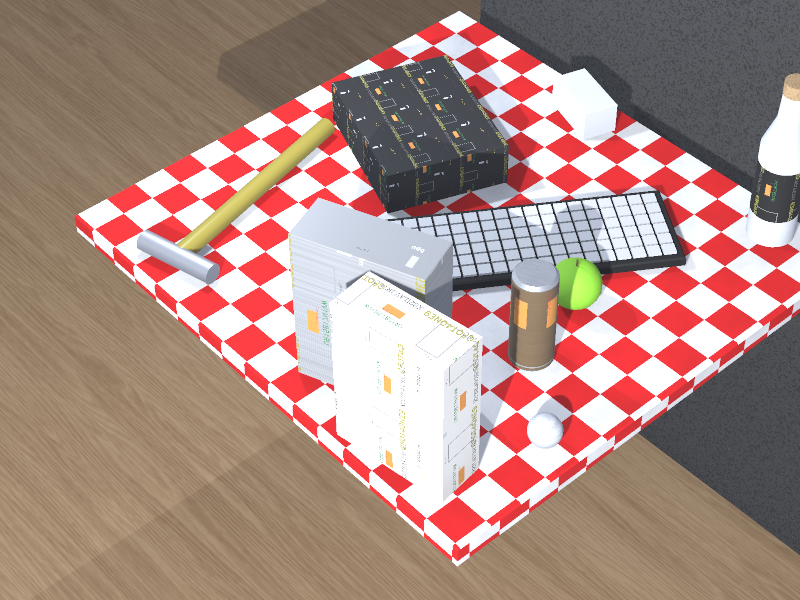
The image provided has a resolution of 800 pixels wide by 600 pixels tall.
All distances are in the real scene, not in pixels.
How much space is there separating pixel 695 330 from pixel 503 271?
238 mm

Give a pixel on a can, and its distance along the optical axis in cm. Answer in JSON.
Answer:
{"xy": [533, 314], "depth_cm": 189.1}

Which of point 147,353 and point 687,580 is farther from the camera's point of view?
point 147,353

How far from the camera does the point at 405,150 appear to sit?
215.0 cm

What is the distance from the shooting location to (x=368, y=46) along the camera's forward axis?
3509 mm

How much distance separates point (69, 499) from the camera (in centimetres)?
266.5

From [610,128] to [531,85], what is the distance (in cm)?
14.3

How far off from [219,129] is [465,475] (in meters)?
1.62

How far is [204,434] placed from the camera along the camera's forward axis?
9.047 feet

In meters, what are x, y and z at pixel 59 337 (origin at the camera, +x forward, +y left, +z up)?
(2.919, 0.581, -0.064)

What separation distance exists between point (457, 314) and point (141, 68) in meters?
1.63

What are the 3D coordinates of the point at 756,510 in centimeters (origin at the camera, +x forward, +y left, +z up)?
(260.2, -54.2, -32.0)

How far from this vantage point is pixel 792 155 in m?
2.01

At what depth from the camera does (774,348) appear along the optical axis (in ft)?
7.82

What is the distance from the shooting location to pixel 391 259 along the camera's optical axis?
1783 millimetres

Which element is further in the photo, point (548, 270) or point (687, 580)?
point (687, 580)

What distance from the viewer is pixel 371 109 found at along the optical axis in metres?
2.21

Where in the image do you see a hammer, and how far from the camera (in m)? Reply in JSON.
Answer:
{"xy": [230, 210], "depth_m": 2.131}
